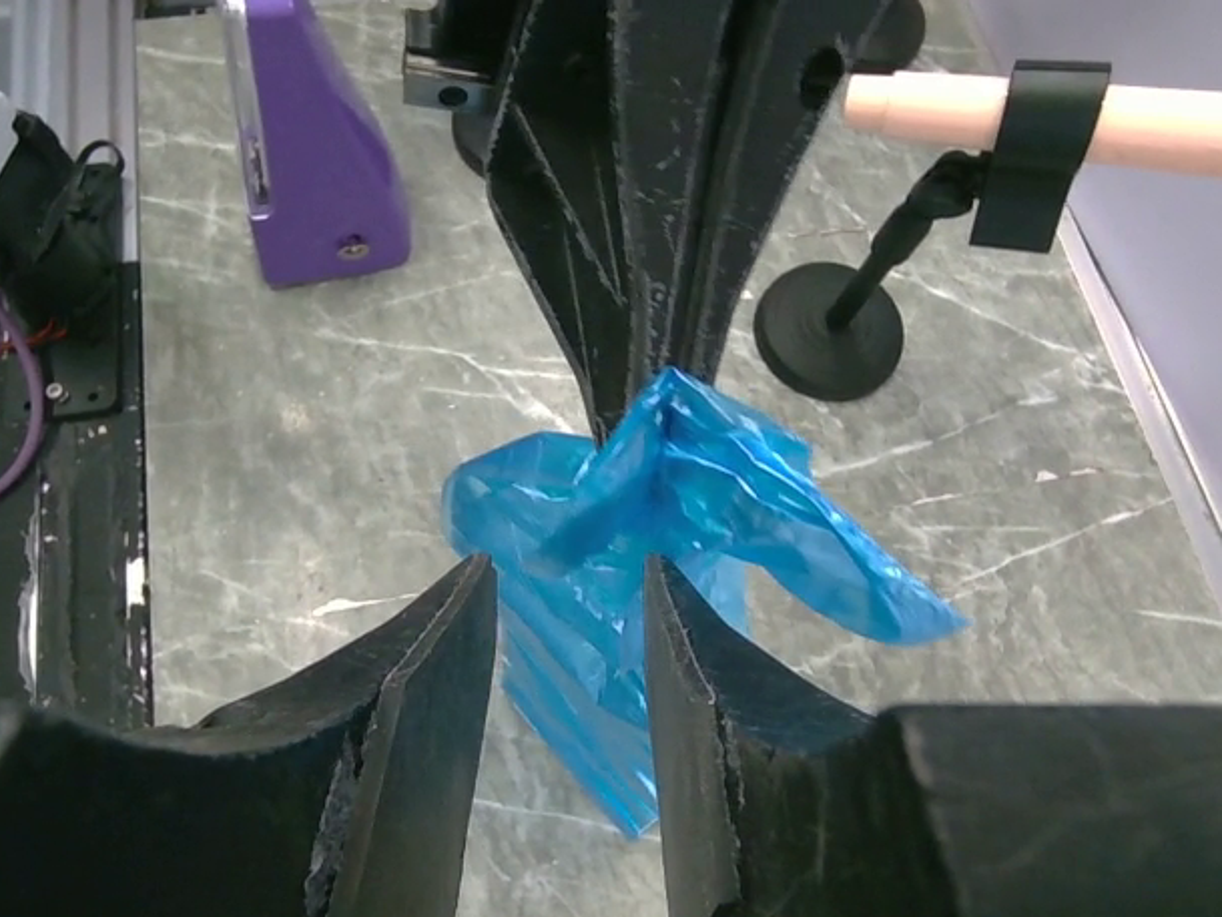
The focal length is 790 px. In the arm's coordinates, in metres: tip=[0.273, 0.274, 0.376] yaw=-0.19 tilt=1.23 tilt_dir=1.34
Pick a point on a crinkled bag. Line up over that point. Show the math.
Crinkled bag: at (697, 482)
Spot straight below the gripper: (566, 575)
Gap right in the picture ~ 0.023 m
Gap up in the picture ~ 0.014 m
Picture right, in the arm's axes = (cos(yaw), sin(yaw)) = (cos(-0.19), sin(-0.19)) = (0.982, -0.189)
Picture up, in the arm's axes = (-sin(yaw), cos(yaw)) = (0.189, 0.982)
Move = gap right * picture right + gap up * picture up = 0.023 * (0.982, -0.189) + 0.014 * (0.189, 0.982) = (0.025, 0.009) m
New position = tip + move = (0.273, 0.274) + (0.025, 0.009) = (0.298, 0.283) m
Distance to move = sqrt(0.025**2 + 0.009**2) = 0.027 m
Lined up before moving (within 0.02 m)? 0.027 >= 0.02, so no
